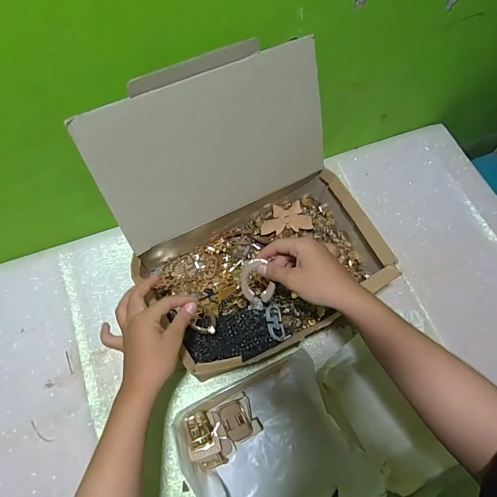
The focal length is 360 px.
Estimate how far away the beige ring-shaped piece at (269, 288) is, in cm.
44.4
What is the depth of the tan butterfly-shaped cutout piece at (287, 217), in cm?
59.8
